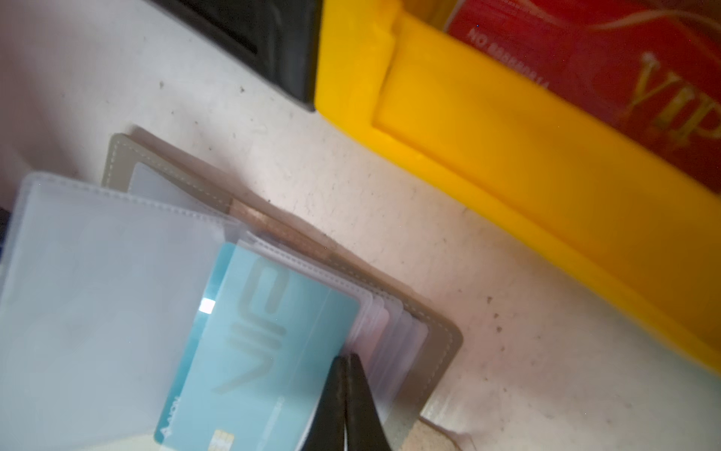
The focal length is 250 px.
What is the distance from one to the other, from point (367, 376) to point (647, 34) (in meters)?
0.131

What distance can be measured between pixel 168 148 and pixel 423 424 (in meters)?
0.149

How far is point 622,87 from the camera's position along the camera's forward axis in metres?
0.070

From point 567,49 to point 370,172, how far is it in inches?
2.56

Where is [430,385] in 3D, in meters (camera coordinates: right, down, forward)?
(0.033, 0.059, 0.100)

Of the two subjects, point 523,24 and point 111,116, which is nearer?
point 523,24

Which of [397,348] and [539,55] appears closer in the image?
[539,55]

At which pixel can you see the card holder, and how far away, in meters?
[442,351], 0.098 meters

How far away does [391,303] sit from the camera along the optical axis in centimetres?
9.6

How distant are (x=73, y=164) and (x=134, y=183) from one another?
0.106 ft

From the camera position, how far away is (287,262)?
0.096 m

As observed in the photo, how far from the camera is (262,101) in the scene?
3.78 inches

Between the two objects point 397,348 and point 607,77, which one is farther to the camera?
point 397,348

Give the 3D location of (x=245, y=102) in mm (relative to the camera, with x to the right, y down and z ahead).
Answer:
(-39, -44, 97)

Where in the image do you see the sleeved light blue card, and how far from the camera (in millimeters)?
(265,351), 96 millimeters

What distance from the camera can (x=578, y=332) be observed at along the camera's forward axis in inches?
3.58

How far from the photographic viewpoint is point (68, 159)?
0.112 meters

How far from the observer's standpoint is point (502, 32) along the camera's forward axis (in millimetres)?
74

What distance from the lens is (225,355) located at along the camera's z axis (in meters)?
0.096
